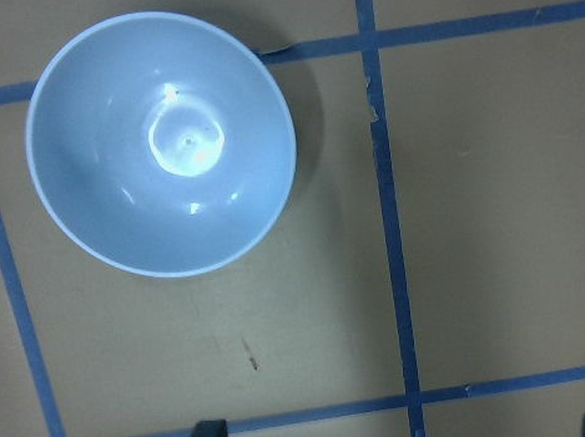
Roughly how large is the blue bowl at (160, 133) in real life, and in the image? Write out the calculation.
Physical size ≈ 13.6 cm
Edges: (26, 145), (294, 145)
Size in pixels = 294 - 26 = 268 px
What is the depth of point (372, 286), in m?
0.378
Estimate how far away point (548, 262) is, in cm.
38.0
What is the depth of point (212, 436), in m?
0.136
